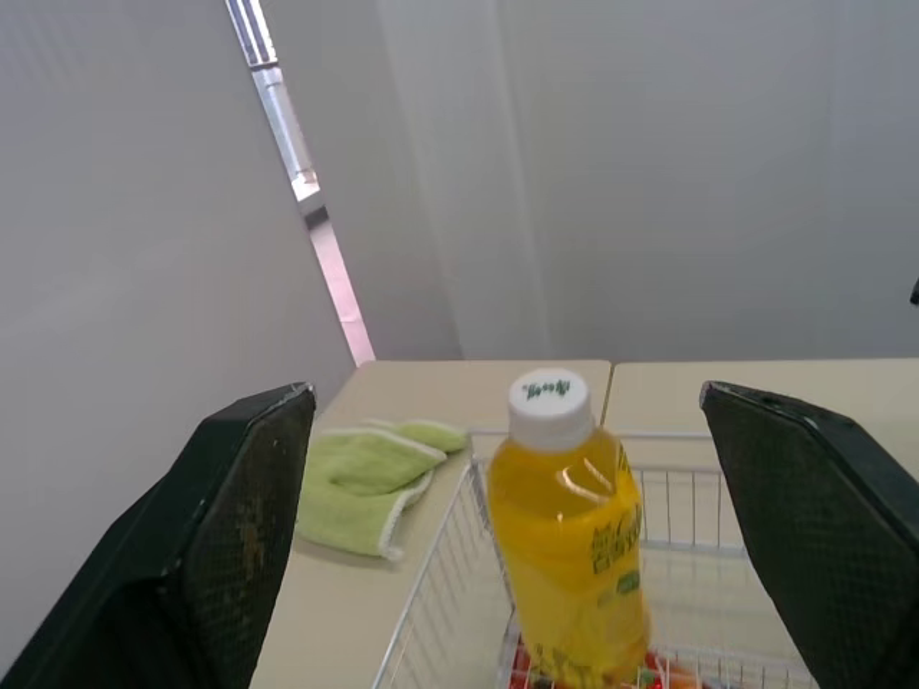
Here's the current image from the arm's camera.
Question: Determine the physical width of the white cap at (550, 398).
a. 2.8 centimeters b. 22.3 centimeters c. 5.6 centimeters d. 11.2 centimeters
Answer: a. 2.8 centimeters

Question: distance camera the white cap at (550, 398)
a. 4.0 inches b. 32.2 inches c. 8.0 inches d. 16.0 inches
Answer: c. 8.0 inches

